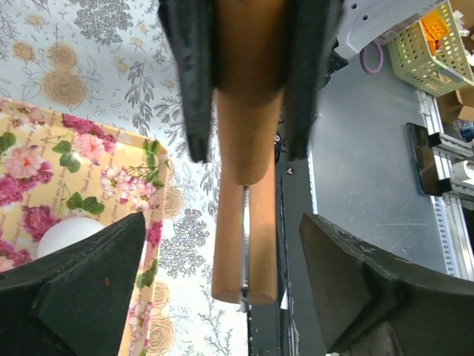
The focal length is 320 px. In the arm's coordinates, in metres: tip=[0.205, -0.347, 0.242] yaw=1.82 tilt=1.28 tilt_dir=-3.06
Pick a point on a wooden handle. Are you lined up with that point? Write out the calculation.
Wooden handle: pixel (229, 239)
Going straight down, the gripper lands at: (222, 221)
Offset right in the picture ≈ -0.001 m
Offset up in the picture ≈ -0.010 m
Picture right, in the arm's axes = (cos(yaw), sin(yaw)) = (cos(1.82), sin(1.82)) = (-0.247, 0.969)
Picture up, in the arm's axes = (-sin(yaw), cos(yaw)) = (-0.969, -0.247)
Move = offset right * picture right + offset up * picture up = -0.001 * (-0.247, 0.969) + (-0.010) * (-0.969, -0.247) = (0.010, 0.002) m
New position = tip + move = (0.205, -0.347) + (0.010, 0.002) = (0.215, -0.345) m
Distance to move = sqrt(0.010^2 + 0.002^2) = 0.010 m
Lined up (within 0.02 m)? 0.010 < 0.02, so yes
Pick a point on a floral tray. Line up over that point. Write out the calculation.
Floral tray: pixel (26, 167)
Going straight down, the gripper lands at: (222, 221)
Offset right in the picture ≈ -0.107 m
Offset up in the picture ≈ 0.090 m
Picture right, in the arm's axes = (cos(yaw), sin(yaw)) = (cos(1.82), sin(1.82)) = (-0.247, 0.969)
Picture up, in the arm's axes = (-sin(yaw), cos(yaw)) = (-0.969, -0.247)
Move = offset right * picture right + offset up * picture up = -0.107 * (-0.247, 0.969) + 0.090 * (-0.969, -0.247) = (-0.061, -0.126) m
New position = tip + move = (0.205, -0.347) + (-0.061, -0.126) = (0.144, -0.473) m
Distance to move = sqrt((-0.061)^2 + (-0.126)^2) = 0.140 m
Lined up before moving (within 0.02 m)? 0.140 >= 0.02, so no
